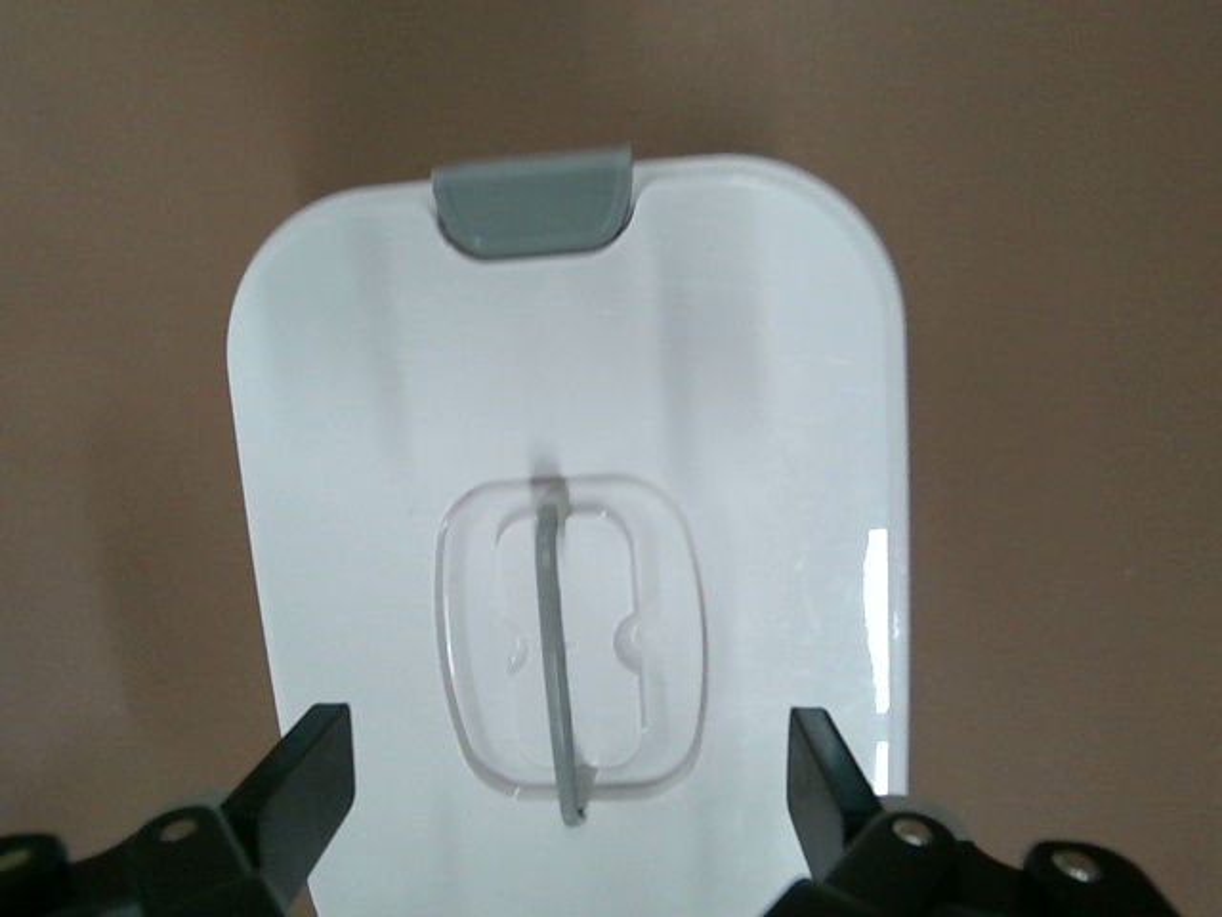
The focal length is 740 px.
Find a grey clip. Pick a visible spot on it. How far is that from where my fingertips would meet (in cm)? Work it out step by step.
Where the fingertips would meet: pixel (570, 746), depth ≈ 16.4 cm
Grey clip: pixel (537, 205), depth ≈ 22.9 cm
Ahead = object depth - fingertip depth = 22.9 - 16.4 = 6.5 cm
Right of the fingertips ≈ -1.4 cm
Down from the fingertips ≈ -14.3 cm
Total distance = sqrt(ahead^2 + right^2 + down^2) = sqrt(6.5^2 + (-1.4)^2 + (-14.3)^2) = 15.8 cm
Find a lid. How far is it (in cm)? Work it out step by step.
Location: (575, 457)
Edge pixels: (253, 540), (906, 530)
Size in the image = sqrt((906 - 253)^2 + (540 - 530)^2) = 653 px
Actual size ≈ 23.0 cm
Distance = focal length * actual size / size in the image = 740 * 23.0 / 653 = 26.1 cm
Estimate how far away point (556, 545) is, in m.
0.255
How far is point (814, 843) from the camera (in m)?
0.130
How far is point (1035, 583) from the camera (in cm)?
40.1
